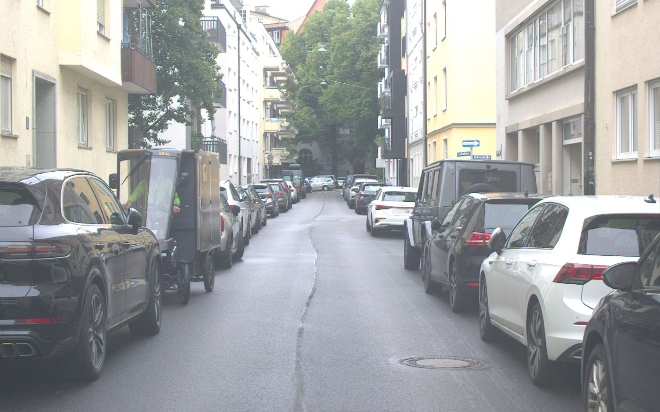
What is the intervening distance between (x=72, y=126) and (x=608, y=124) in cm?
1215

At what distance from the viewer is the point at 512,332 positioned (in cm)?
1126

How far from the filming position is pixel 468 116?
51.8 m

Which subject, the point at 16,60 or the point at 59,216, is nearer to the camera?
the point at 59,216

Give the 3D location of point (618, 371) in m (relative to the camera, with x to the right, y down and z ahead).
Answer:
(1.64, 0.95, 6.65)

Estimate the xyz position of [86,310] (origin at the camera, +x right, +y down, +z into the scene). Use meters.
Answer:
(-1.73, 0.78, 8.47)

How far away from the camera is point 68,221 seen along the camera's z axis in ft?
28.3

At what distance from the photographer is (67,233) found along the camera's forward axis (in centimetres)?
849

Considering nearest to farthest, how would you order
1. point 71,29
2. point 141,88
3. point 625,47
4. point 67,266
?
1. point 67,266
2. point 625,47
3. point 71,29
4. point 141,88

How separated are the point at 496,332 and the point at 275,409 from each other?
4.10m

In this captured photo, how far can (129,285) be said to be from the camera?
1016cm

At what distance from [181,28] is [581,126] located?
16.0 meters

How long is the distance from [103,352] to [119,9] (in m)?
23.3

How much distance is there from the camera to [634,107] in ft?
73.5

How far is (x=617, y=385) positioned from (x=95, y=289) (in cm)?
396

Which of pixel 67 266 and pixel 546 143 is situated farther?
pixel 546 143

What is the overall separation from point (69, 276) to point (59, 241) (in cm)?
32

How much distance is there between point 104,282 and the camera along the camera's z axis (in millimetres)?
9199

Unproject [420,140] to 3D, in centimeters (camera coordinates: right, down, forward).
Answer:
(607, -402, 7725)

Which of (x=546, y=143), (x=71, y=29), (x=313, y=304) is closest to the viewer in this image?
(x=313, y=304)

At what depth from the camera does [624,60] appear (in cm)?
2243

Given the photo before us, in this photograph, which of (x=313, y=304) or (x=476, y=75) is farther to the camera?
(x=476, y=75)

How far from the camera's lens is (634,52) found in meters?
21.8
